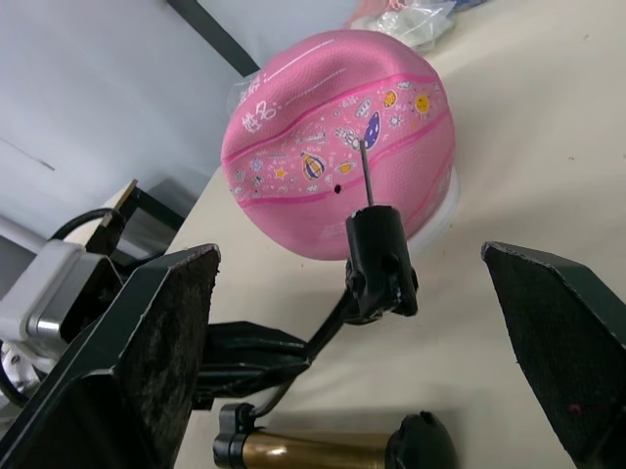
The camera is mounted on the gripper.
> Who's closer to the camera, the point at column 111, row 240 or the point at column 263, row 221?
the point at column 111, row 240
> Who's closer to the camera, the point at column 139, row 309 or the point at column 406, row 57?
the point at column 139, row 309
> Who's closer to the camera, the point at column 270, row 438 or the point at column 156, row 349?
the point at column 156, row 349
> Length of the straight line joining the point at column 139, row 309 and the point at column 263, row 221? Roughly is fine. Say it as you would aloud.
two hundred eleven millimetres
